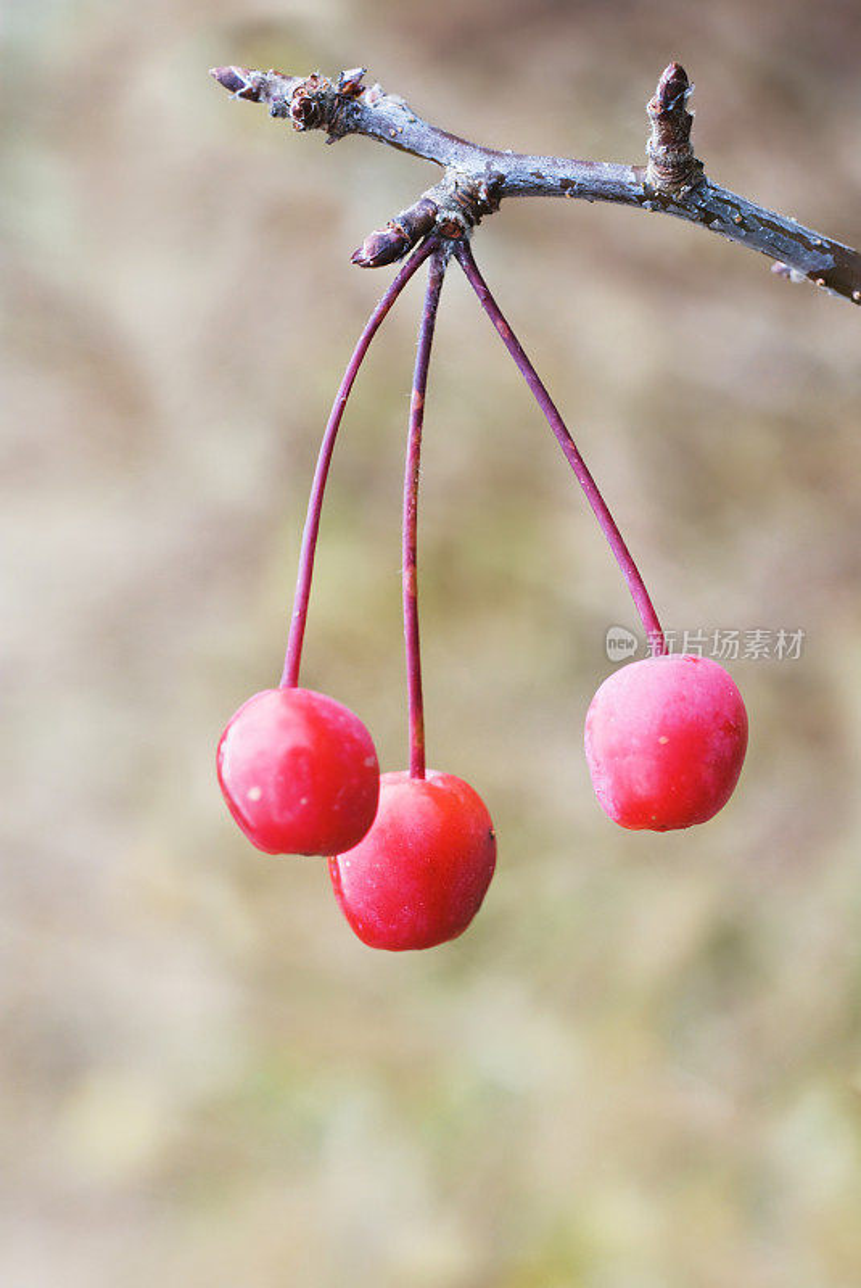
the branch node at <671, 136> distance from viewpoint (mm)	115
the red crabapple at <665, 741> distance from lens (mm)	115
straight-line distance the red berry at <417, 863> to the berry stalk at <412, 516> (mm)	24
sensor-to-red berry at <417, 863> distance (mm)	117
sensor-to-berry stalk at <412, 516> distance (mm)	120
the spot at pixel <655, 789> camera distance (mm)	115
